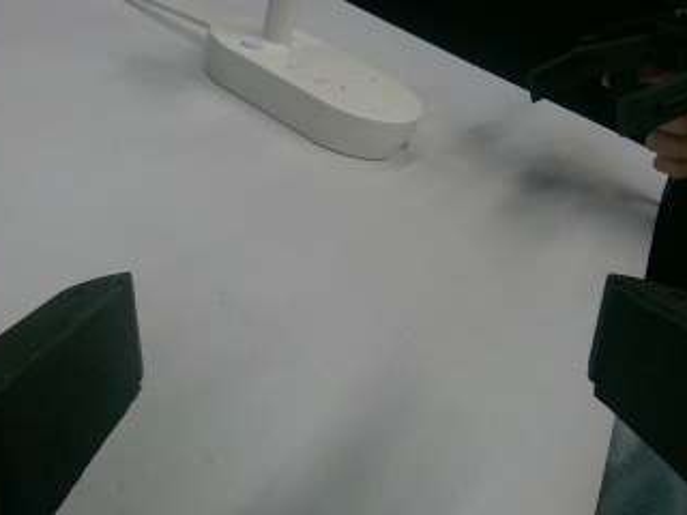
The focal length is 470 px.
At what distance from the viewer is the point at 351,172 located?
30.6 cm

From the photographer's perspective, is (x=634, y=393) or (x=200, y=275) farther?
(x=200, y=275)

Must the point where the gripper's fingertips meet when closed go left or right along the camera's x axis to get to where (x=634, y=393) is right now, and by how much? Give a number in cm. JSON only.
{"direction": "right", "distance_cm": 4.6}

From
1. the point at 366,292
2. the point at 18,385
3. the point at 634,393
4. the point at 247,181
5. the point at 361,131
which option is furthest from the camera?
the point at 361,131

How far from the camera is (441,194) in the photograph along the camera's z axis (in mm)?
321

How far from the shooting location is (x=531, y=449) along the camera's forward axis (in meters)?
0.190

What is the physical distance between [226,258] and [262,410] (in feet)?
0.256

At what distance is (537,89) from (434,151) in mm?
86

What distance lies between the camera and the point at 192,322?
0.185m

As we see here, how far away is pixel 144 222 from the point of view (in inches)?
8.57

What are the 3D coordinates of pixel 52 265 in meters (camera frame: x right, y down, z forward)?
(-0.119, 0.003, 0.184)

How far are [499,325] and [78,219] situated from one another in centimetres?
20.9

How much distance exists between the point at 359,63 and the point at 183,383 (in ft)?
0.982

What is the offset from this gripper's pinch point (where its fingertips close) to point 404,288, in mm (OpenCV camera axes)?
(26, 8, 126)

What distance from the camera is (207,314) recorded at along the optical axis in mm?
190

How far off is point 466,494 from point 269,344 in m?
0.092

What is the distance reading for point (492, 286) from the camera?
0.263 metres

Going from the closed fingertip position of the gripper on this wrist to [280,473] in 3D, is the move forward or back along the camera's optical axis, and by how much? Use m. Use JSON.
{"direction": "forward", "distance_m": 0.039}

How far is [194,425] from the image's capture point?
0.155 m

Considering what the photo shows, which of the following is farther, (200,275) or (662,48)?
(662,48)

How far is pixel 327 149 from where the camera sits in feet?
1.043

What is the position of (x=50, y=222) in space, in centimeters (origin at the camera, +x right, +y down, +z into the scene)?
(-13.0, -1.6, 20.0)

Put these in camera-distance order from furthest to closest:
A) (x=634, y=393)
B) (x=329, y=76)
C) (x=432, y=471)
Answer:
1. (x=329, y=76)
2. (x=432, y=471)
3. (x=634, y=393)

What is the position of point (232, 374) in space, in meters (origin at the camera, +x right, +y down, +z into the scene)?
(-0.042, 0.044, 0.174)

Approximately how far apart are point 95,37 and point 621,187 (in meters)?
0.455

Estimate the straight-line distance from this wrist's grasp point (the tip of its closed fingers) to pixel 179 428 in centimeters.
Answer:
8.7

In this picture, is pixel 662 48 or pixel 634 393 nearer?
pixel 634 393
